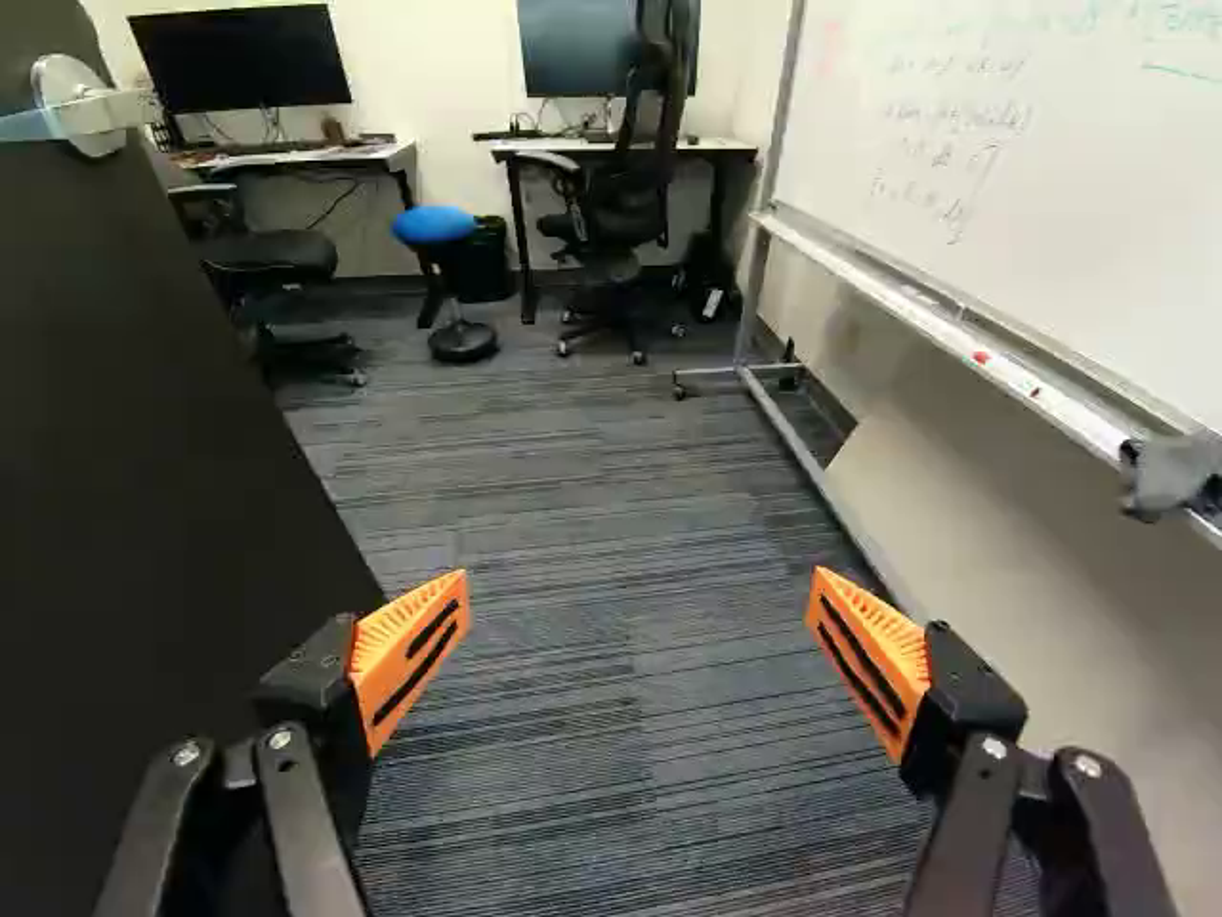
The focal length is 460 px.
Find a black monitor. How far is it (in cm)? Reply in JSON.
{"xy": [264, 56], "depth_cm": 191.3}
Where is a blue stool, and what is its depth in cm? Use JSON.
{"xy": [434, 234], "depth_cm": 177.9}
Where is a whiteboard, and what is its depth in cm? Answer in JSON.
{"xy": [1020, 148], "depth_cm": 65.5}
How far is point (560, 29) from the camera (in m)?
2.00
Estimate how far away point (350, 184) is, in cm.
247.2
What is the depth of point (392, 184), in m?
2.51
